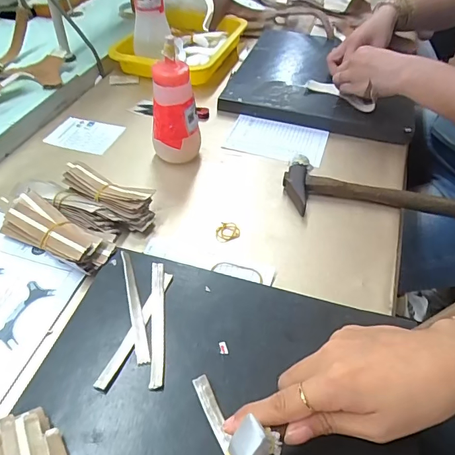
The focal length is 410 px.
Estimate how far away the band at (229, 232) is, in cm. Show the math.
Endpoints: (215, 232), (240, 232)
True size: about 2.9 cm
Size in pixels = 240 - 215 = 25 px
Distance from the camera = focal length * true size / size in pixels = 410 * 2.9 / 25 = 47.6 cm
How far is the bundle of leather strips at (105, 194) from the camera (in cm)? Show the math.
Endpoints: (63, 180), (154, 215)
True size: about 11.7 cm
Size in pixels = sqrt((154 - 63)^2 + (215 - 180)^2) = 97 px
Distance from the camera = focal length * true size / size in pixels = 410 * 11.7 / 97 = 49.5 cm
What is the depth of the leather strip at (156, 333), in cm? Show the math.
Endpoints: (159, 263), (156, 390)
True size: about 11.3 cm
Size in pixels = sqrt((159 - 156)^2 + (390 - 263)^2) = 127 px
Distance from the camera = focal length * true size / size in pixels = 410 * 11.3 / 127 = 36.5 cm
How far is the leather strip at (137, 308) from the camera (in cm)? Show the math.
Endpoints: (127, 252), (144, 364)
True size: about 10.5 cm
Size in pixels = sqrt((144 - 127)^2 + (364 - 252)^2) = 113 px
Distance from the camera = focal length * true size / size in pixels = 410 * 10.5 / 113 = 38.1 cm
